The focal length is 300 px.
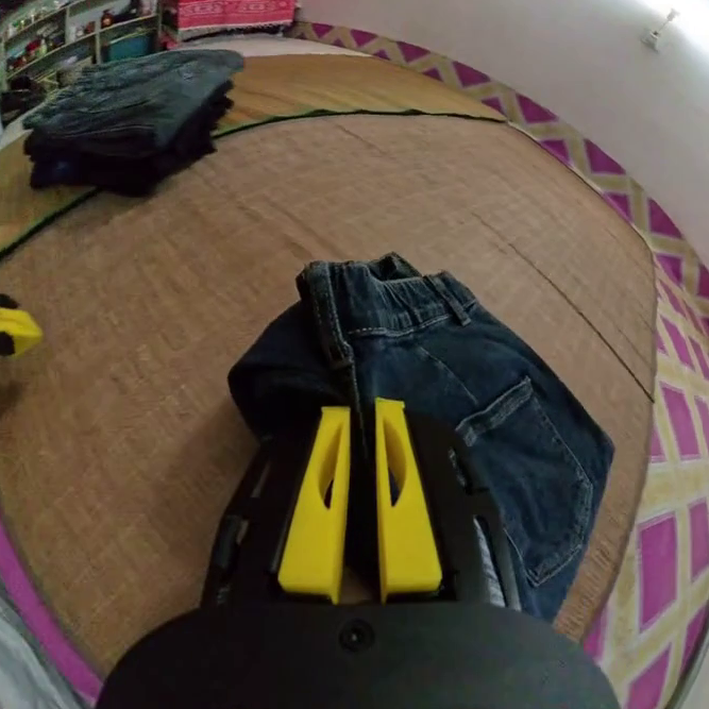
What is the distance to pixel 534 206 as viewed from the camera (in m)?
0.703

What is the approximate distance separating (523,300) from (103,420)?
1.942 feet

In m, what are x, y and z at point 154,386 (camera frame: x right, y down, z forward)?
(-0.196, 0.025, 0.255)

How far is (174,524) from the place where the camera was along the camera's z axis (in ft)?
0.651

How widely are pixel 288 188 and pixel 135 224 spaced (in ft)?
0.794

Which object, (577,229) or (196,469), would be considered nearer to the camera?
(196,469)

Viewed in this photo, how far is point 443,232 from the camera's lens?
0.487 m

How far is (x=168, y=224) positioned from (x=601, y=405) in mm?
718

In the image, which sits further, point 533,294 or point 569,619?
point 533,294

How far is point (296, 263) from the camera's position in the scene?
1.215ft

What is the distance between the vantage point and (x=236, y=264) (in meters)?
0.350

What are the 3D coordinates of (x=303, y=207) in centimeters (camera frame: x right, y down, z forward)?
(-7.8, -22.5, 43.1)

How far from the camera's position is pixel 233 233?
0.377 metres

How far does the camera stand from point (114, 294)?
0.293m

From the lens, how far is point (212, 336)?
0.966 ft

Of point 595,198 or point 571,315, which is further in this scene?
point 595,198

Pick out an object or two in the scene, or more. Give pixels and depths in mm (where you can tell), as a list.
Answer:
- woven mat (172, 311): 299 mm
- dark blue jeans (469, 405)

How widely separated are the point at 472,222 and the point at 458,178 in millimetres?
198
